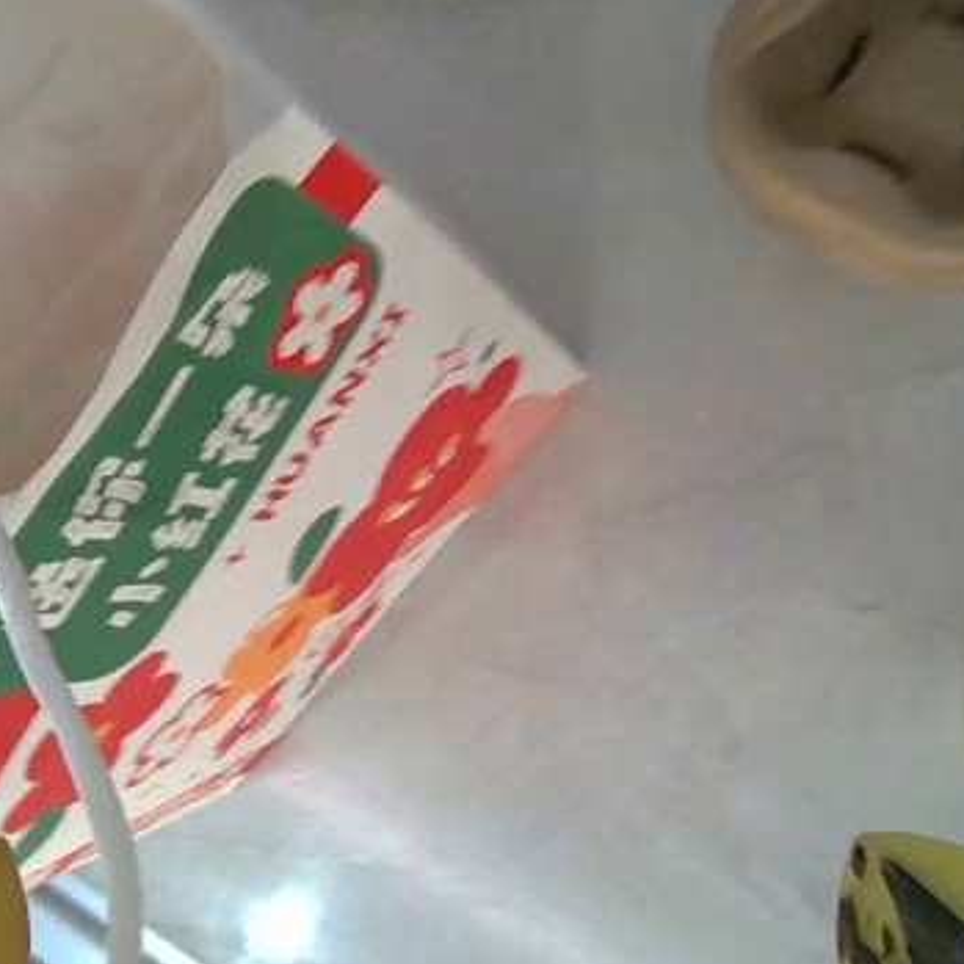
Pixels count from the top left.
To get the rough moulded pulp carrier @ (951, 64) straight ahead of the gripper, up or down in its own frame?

up

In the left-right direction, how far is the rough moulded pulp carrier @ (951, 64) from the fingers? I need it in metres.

0.16 metres right

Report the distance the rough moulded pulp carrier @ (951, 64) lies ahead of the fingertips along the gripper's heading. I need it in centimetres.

roughly 27 centimetres

